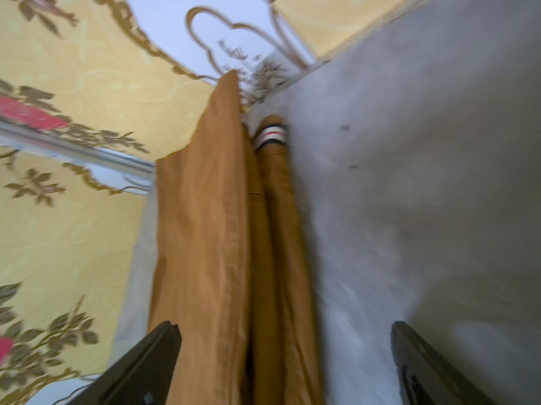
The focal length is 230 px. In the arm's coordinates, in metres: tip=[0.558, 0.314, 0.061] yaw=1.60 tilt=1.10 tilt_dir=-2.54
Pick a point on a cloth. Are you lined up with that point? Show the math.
Cloth: pixel (254, 338)
Spot straight below the gripper: (345, 327)
Gap right in the picture ≈ -0.039 m
Gap up in the picture ≈ -0.007 m
Picture right, in the arm's axes = (cos(yaw), sin(yaw)) = (cos(1.60), sin(1.60)) = (-0.029, 1.000)
Picture up, in the arm's axes = (-sin(yaw), cos(yaw)) = (-1.000, -0.029)
Move = gap right * picture right + gap up * picture up = -0.039 * (-0.029, 1.000) + (-0.007) * (-1.000, -0.029) = (0.008, -0.039) m
New position = tip + move = (0.558, 0.314) + (0.008, -0.039) = (0.566, 0.275) m
Length of the move = sqrt(0.008^2 + (-0.039)^2) = 0.040 m
Lined up (within 0.02 m)? 0.040 >= 0.02, so no
